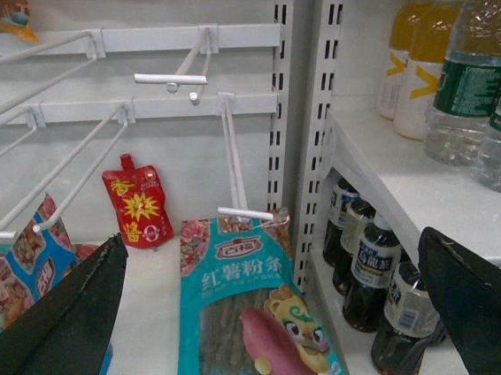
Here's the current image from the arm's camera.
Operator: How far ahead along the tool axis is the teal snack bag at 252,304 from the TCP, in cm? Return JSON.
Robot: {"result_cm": 24.4}
